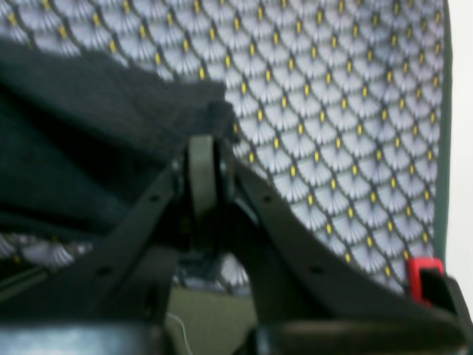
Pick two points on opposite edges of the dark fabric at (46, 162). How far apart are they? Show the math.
True span ~ 13.2 cm
Endpoints: (32, 232), (68, 59)
Span in pixels = sqrt((68 - 32)**2 + (232 - 59)**2) = 177 px
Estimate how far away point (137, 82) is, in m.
0.21
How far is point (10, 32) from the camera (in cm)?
20.7
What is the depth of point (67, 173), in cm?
19.1
